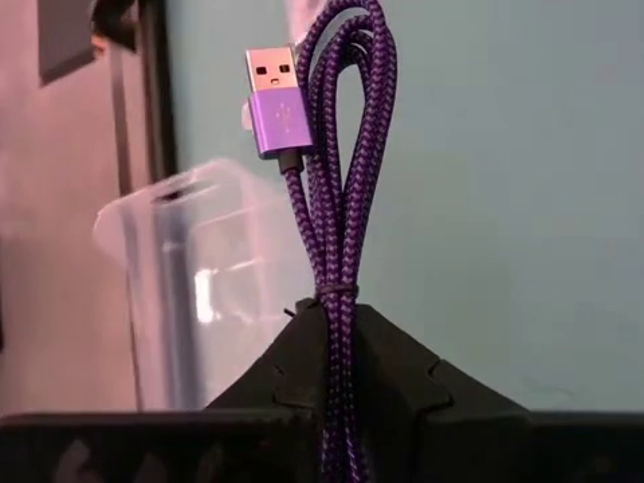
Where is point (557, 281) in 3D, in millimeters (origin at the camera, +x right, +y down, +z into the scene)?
(124, 21, 236)

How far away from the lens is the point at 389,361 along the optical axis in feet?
0.241

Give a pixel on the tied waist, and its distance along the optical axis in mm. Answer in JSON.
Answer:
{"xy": [336, 298], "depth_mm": 97}

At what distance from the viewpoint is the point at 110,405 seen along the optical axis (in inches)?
65.57

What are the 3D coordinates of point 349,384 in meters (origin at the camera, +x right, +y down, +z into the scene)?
(0.006, 0.030, 0.090)

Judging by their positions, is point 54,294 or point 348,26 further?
point 54,294

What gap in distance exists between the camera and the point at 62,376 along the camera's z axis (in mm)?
1815

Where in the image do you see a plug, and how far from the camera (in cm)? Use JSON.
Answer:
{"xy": [273, 99], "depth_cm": 10.5}

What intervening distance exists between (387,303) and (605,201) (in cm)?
13.0

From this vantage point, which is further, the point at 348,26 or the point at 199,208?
the point at 199,208

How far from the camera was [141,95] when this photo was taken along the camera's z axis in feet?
1.245

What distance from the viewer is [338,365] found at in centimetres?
9.1

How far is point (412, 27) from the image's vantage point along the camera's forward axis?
0.276 metres

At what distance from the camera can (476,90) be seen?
0.257 metres

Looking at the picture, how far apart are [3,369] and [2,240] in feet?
2.104

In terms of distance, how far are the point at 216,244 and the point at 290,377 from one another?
11.48 inches

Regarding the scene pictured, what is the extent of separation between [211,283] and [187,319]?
0.038 metres

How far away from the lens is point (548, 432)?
0.117ft

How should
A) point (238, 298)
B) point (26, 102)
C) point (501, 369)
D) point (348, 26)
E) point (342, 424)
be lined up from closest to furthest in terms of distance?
point (342, 424), point (348, 26), point (501, 369), point (238, 298), point (26, 102)
